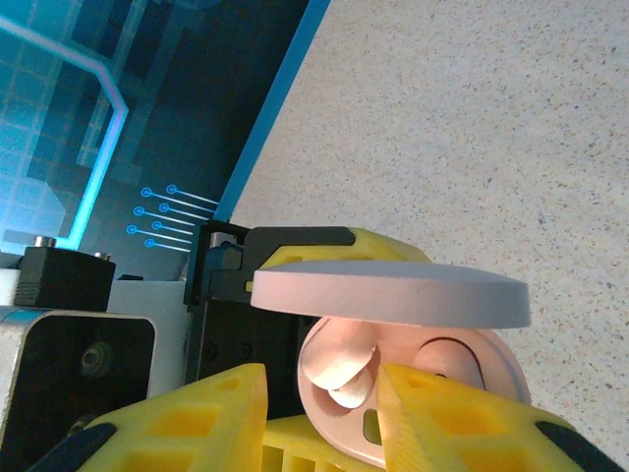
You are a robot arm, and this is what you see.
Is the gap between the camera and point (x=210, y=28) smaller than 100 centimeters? yes
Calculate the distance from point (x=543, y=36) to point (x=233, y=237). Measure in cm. 37.9 centimeters
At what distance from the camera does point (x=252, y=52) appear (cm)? 66.5 centimeters
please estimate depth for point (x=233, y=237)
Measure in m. 0.167 meters
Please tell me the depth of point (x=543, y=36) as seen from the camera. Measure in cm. 36.8 centimeters
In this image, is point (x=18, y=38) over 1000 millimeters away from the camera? no
